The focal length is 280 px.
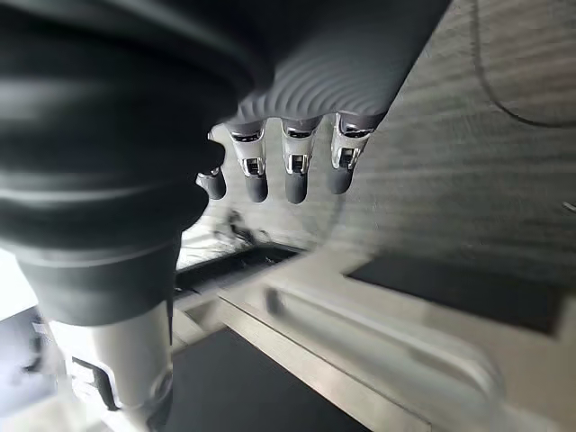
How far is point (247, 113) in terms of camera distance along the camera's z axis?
3.52 inches

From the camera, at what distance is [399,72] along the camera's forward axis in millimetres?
77

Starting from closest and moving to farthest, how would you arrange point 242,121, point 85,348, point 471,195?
point 85,348
point 242,121
point 471,195

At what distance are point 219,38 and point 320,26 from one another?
0.023m

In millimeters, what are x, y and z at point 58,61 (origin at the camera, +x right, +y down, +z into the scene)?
(-29, -23, 38)

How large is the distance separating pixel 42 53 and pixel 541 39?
2.235 ft

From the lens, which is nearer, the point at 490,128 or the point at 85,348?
the point at 85,348

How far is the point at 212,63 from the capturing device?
51mm

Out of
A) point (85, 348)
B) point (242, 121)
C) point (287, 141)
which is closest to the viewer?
point (85, 348)

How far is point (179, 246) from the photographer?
0.068 meters

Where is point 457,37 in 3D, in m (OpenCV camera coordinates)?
(0.348, -0.368, 0.536)

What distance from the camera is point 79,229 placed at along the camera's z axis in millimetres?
47

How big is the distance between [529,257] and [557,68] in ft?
1.070

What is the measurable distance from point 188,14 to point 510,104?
655 mm

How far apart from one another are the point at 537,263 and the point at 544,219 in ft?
0.285

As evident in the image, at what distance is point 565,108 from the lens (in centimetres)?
44.5

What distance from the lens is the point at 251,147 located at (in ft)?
0.534

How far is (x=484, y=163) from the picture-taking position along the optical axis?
55.4 centimetres

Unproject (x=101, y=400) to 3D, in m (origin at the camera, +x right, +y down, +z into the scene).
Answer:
(-0.038, 0.037, 0.063)

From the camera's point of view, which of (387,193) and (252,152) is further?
(387,193)

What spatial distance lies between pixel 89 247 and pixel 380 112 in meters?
0.092

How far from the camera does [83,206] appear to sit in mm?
47

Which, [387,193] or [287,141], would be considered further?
[387,193]
